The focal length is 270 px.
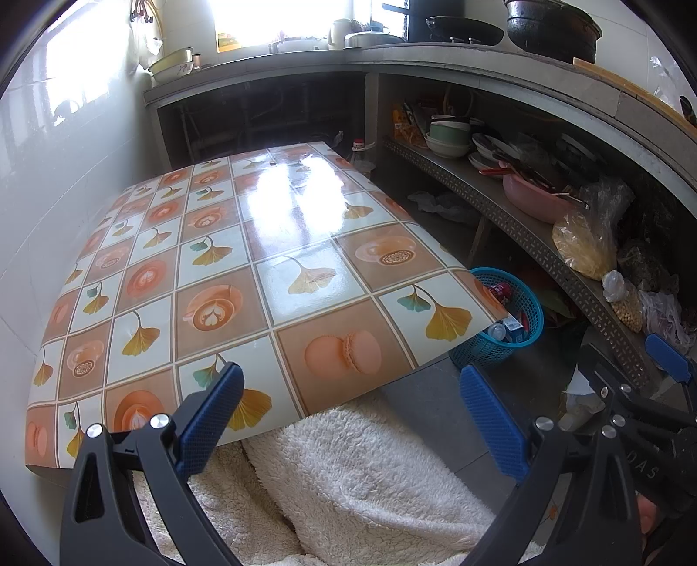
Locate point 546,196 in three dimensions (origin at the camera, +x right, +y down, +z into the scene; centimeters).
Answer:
(48.4, -24.4, 49.5)

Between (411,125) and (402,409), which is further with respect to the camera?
(411,125)

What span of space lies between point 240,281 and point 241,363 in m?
0.100

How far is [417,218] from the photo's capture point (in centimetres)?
118.1

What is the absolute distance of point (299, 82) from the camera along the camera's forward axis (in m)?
1.084

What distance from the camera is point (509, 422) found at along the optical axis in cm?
6.8

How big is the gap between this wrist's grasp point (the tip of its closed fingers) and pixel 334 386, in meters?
0.079

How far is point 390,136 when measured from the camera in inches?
39.31

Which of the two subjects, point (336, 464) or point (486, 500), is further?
point (486, 500)

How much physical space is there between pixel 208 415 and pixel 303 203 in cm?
34.8

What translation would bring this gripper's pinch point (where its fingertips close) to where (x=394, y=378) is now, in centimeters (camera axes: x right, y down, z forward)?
(3.6, 3.3, 7.7)

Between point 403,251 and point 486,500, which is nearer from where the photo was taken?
point 403,251

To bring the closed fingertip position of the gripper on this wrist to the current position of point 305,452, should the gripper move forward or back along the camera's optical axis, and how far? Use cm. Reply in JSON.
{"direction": "forward", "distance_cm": 4.0}

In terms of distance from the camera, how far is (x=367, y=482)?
160 millimetres

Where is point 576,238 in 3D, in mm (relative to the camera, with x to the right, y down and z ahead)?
(524, -132, 445)

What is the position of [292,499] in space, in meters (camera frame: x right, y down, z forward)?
(-0.045, 0.164, 0.166)

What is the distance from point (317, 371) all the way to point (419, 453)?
10.9 cm

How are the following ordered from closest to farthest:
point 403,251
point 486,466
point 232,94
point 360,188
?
point 403,251, point 360,188, point 486,466, point 232,94

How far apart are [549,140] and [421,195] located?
71.5 cm

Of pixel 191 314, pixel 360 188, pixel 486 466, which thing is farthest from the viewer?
pixel 486 466

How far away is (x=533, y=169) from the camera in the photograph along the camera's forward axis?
560mm

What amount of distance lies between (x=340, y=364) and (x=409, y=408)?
0.512m

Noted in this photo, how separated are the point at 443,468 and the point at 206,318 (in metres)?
0.257

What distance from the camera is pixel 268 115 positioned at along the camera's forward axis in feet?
3.923

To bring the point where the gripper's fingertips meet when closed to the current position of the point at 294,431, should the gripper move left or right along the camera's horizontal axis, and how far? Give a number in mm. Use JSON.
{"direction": "left", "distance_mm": 41}

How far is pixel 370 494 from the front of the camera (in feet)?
0.509

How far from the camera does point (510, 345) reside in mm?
502
